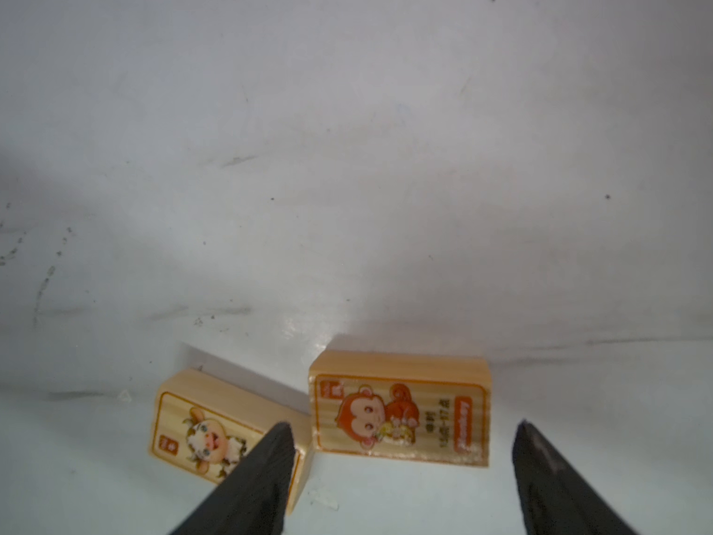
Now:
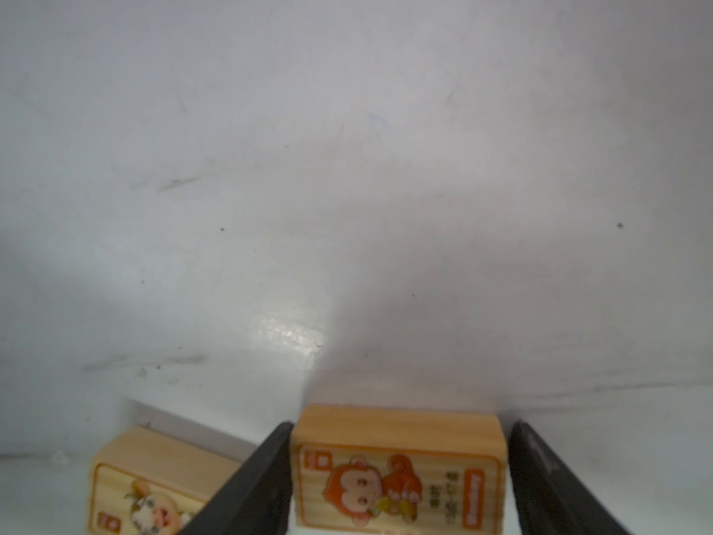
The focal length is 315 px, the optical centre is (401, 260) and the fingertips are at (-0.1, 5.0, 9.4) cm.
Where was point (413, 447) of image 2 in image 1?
[411, 377]
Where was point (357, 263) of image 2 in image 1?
[382, 228]
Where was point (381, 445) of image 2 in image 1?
[384, 376]
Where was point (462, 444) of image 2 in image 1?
[452, 375]
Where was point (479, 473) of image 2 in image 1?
[467, 400]
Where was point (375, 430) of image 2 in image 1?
[382, 365]
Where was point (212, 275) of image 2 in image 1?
[261, 238]
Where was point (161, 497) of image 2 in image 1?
[213, 422]
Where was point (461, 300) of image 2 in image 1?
[469, 261]
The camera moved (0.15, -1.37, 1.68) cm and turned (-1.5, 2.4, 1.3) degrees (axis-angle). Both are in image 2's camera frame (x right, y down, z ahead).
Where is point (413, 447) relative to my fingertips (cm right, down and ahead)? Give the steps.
Same point in image 1: (411, 377)
Lens distortion: small
With the camera's turn undone = (411, 377) rotated by (1.5, -2.4, -1.3) degrees = (400, 368)
Disparity in y = 368 - 447 = -79 px
Pixels from centre = 368 - 260 = 108 px
Depth = (focal length · move down - pixels from centre · move ahead) / disparity = (315 · (-1.37) - 108 · 1.68) / (-79) = (-431.55 - 181.44) / (-79) = -612.99 / (-79) = 7.8 cm
Right of the camera ≈ 0.3 cm
Down from the camera ≈ 4.3 cm
Offset = (right, down, depth) - fingertips = (0.3, 4.3, 7.8) - (-0.1, 5.0, 9.4) = (0.4, -0.7, -1.6) cm
Is that point where the fingertips would close? maybe
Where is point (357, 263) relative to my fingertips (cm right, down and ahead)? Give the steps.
Same point in image 1: (382, 228)
Lens distortion: small
With the camera's turn undone = (382, 228) rotated by (1.5, -2.4, -1.3) degrees = (368, 220)
Disparity in y = 220 - 263 = -43 px
Pixels from centre = 220 - 260 = -40 px
Depth = (focal length · move down - pixels from centre · move ahead) / disparity = (315 · (-1.37) - (-40) · 1.68) / (-43) = (-431.55 - (-67.2)) / (-43) = -364.35 / (-43) = 8.5 cm
Right of the camera = (x - centre x) · depth / focal length = (357 - 401) · 8.5 / 315 = -1.2 cm
Down from the camera = (y - centre y) · depth / focal length = (263 - 260) · 8.5 / 315 = 0.1 cm
Offset = (right, down, depth) - fingertips = (-1.2, 0.1, 8.5) - (-0.1, 5.0, 9.4) = (-1.1, -4.9, -0.9) cm
Is that point where the fingertips would close? no
